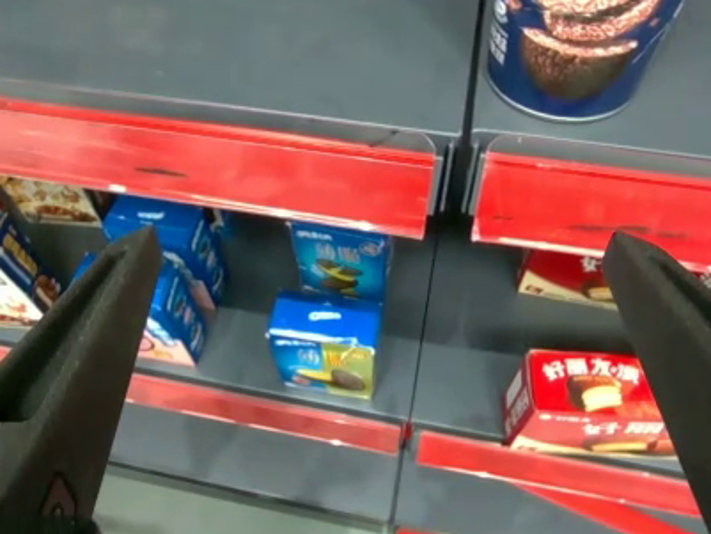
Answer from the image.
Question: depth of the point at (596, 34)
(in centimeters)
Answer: 23.6 centimeters

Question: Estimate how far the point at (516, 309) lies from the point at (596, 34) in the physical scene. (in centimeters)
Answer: 48.1 centimeters

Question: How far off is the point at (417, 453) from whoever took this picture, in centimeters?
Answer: 64.0 centimeters

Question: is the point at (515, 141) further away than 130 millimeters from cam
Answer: Yes

